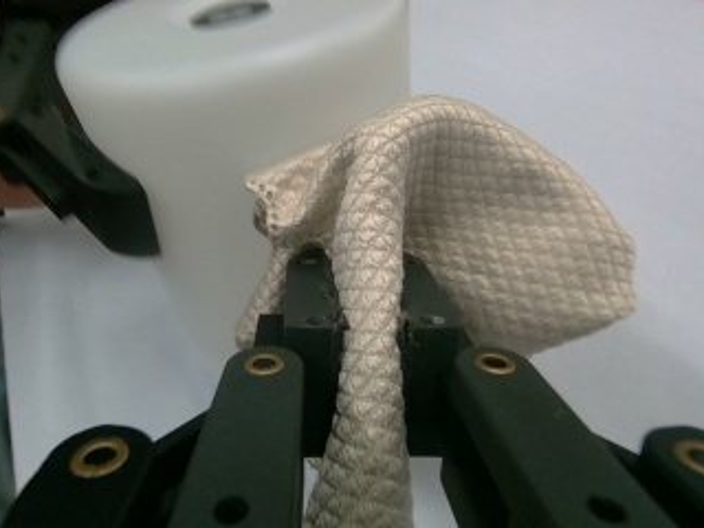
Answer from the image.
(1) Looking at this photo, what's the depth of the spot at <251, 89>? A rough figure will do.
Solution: 0.11 m
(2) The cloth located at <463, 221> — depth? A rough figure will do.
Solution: 0.10 m
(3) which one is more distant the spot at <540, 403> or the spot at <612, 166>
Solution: the spot at <612, 166>
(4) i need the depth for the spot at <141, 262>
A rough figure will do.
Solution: 0.24 m
